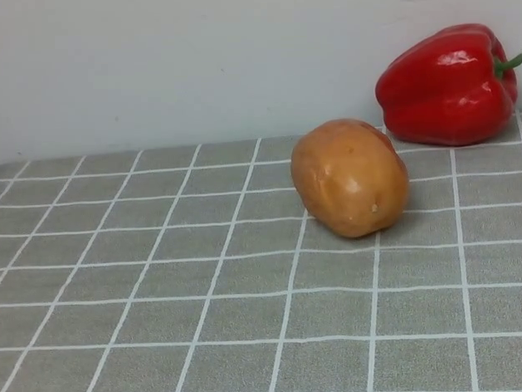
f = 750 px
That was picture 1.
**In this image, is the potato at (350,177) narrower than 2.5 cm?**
no

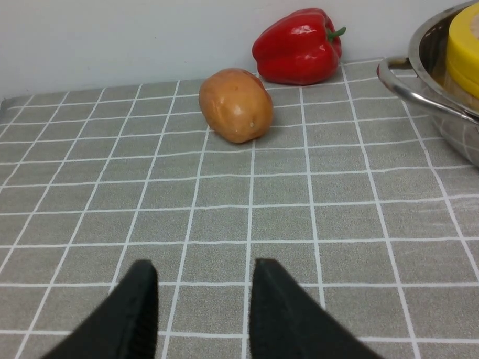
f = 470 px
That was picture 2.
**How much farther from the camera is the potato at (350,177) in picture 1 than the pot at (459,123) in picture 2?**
8.2 cm

